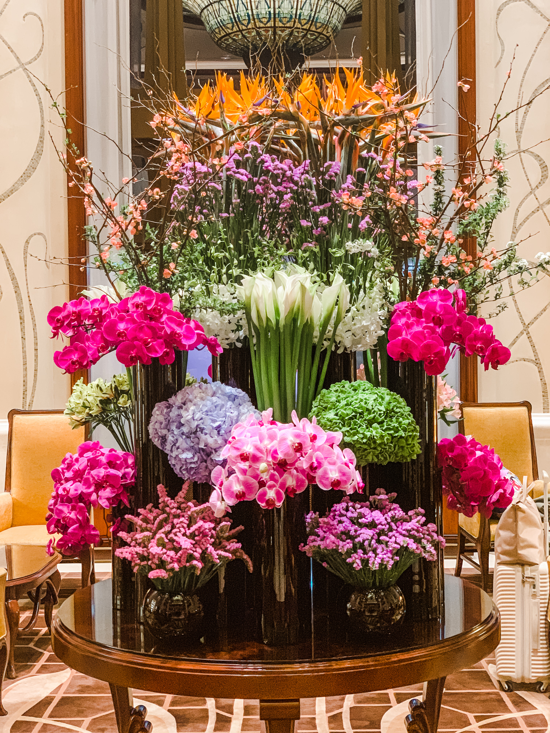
the polished table top at (272,667) ↔ the round glass vase at (173,615) distance: 1 foot
the polished table top at (272,667) major axis length: 4 feet
camera depth of the floral arrangement at (125,330): 11 feet
Euclidean distance the floral arrangement at (125,330) to the tall black cylindrical vase at (417,482): 3 feet
